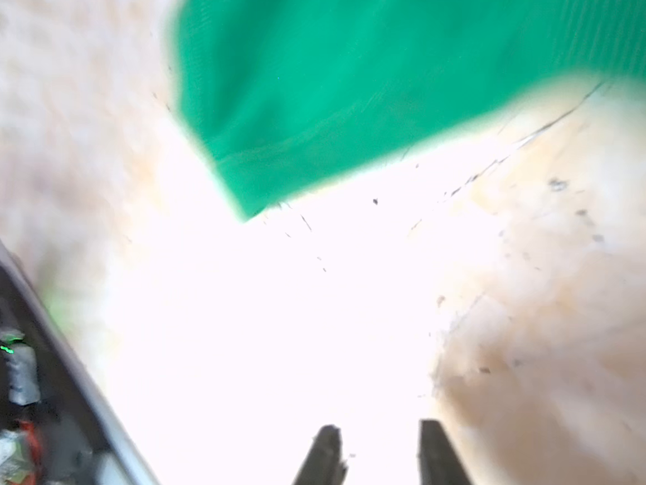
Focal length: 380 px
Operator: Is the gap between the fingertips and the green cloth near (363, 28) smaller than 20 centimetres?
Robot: Yes.
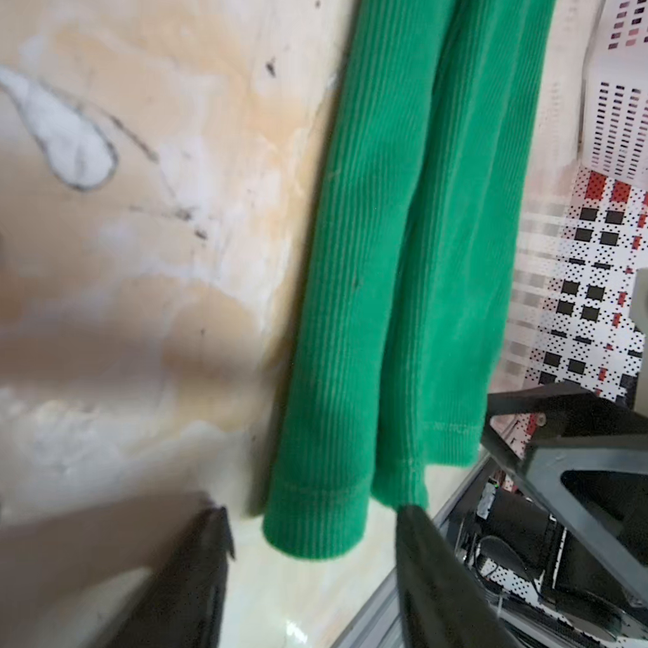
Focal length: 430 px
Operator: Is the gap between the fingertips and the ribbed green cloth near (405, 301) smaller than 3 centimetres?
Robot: No.
